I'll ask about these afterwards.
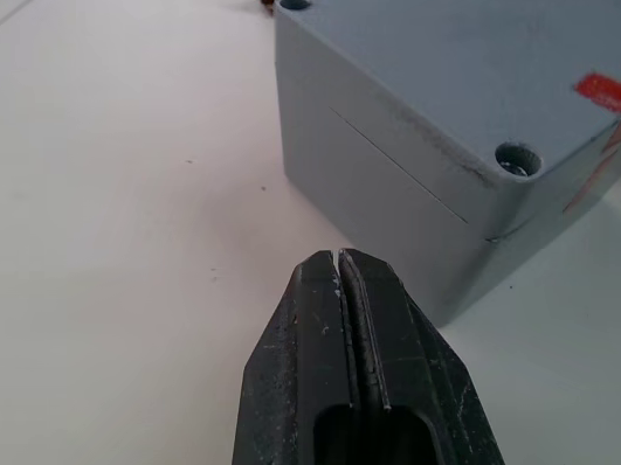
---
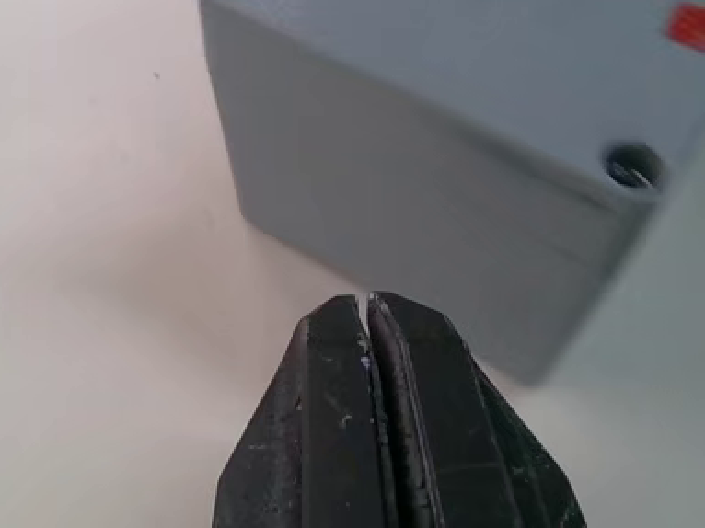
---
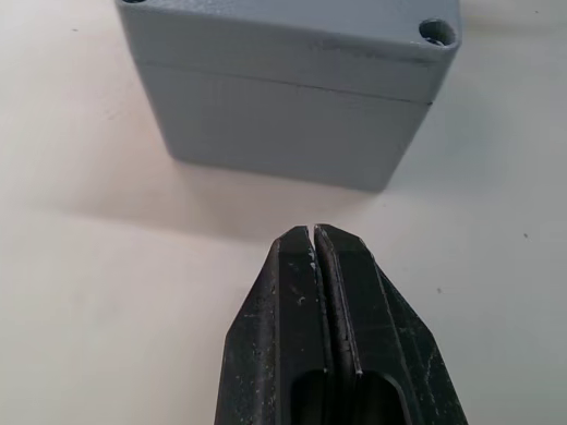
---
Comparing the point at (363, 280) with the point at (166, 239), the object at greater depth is the point at (166, 239).
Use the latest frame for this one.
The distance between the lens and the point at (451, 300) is 121 mm.
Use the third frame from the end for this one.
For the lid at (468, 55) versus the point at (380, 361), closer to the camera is the point at (380, 361).
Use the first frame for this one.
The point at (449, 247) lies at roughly 100 mm from the camera.
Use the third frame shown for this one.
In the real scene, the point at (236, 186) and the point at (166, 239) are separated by 27 mm, point to point.
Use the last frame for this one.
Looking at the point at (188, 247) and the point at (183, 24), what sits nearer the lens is the point at (183, 24).
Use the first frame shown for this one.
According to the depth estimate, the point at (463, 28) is 104 mm from the camera.
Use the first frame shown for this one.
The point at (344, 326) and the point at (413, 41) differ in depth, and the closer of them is the point at (344, 326).
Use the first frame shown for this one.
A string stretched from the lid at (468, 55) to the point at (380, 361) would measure 70 mm.
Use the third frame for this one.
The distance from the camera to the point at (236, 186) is 137 mm.
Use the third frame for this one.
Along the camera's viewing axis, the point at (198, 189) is 136 mm out.
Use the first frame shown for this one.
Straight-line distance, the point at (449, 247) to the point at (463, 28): 49 mm.
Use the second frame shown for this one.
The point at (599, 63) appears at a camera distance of 103 mm.
